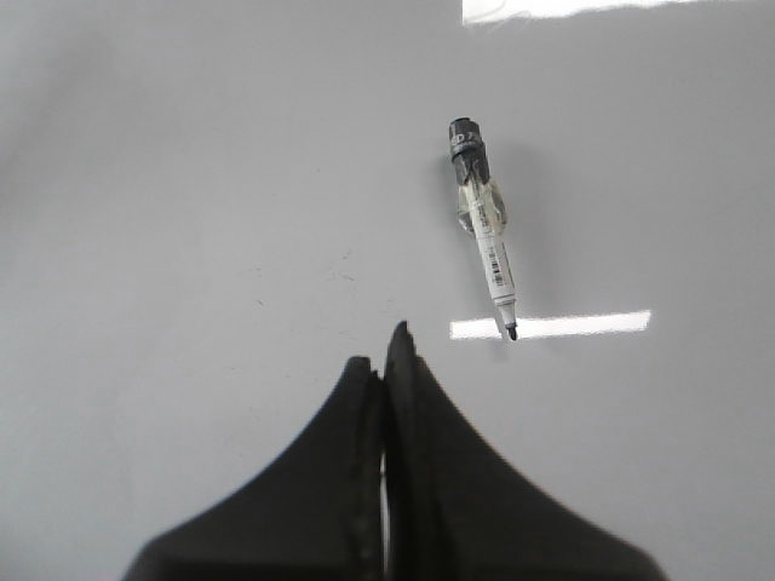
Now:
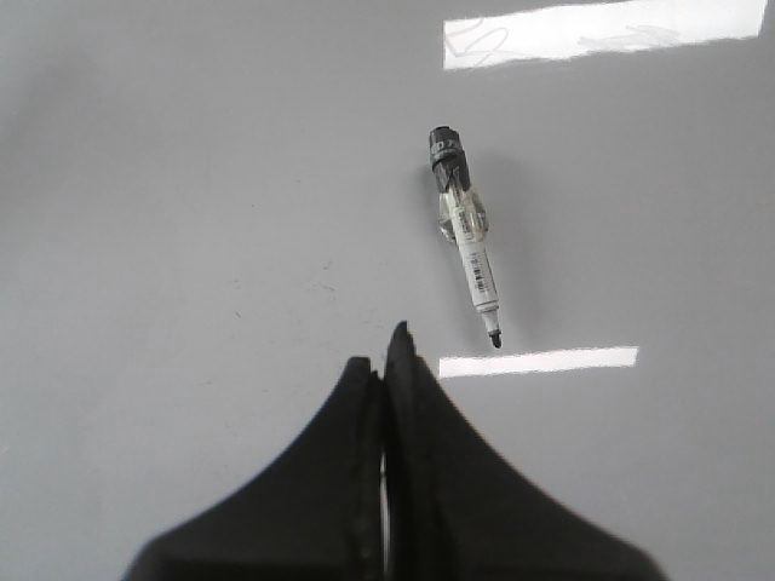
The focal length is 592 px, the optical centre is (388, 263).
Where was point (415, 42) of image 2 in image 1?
[436, 28]
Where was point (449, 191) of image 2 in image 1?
[469, 184]
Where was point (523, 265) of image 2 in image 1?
[541, 257]
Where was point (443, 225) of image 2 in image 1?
[462, 217]
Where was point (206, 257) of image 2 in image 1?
[228, 246]
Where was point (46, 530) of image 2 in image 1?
[81, 508]
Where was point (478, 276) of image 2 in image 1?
[496, 270]
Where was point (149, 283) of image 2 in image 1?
[173, 272]
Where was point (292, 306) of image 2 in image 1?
[312, 296]
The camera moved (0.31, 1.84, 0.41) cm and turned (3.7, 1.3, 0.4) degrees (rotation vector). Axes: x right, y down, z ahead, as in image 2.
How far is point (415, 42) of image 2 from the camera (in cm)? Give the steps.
Same point in image 1: (436, 28)
Lens distortion: small
Corrected for the turn = (436, 28) rotated by (-3.7, -1.3, -0.4) degrees = (420, 71)
Parallax in y = 71 − 42 = 29 px
Pixels from centre = 71 − 263 = -192 px
Depth = (focal length × move down − pixels from centre × move ahead) / parallax = (592 × 1.84 − (-192) × 0.41) / 29 = (1089.28 − (-78.72)) / 29 = 1168 / 29 = 40.3 cm
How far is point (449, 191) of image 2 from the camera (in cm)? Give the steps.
Same point in image 1: (469, 184)
Lens distortion: small
Corrected for the turn = (469, 184) rotated by (-3.7, -1.3, -0.4) degrees = (454, 222)
Parallax in y = 222 − 191 = 31 px
Pixels from centre = 222 − 263 = -41 px
Depth = (focal length × move down − pixels from centre × move ahead) / parallax = (592 × 1.84 − (-41) × 0.41) / 31 = (1089.28 − (-16.81)) / 31 = 1106.09 / 31 = 35.7 cm
